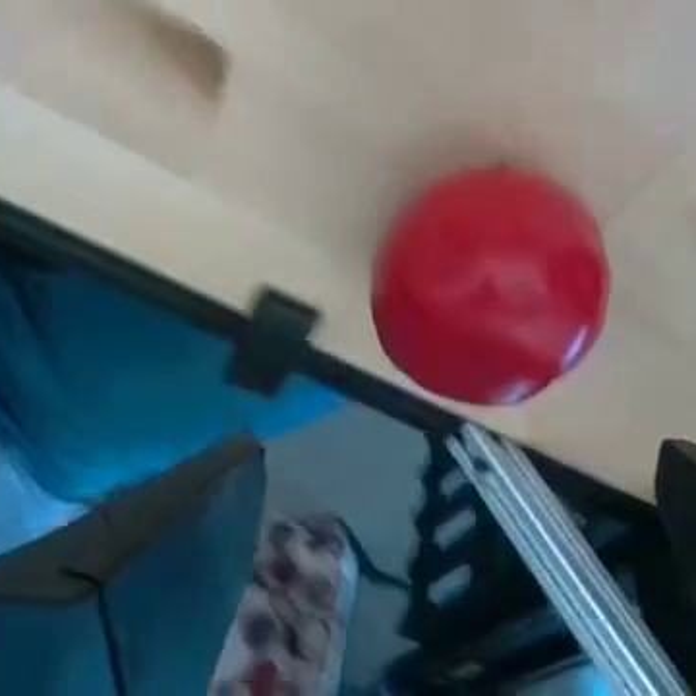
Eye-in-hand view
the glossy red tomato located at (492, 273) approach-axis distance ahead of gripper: 5.9 cm
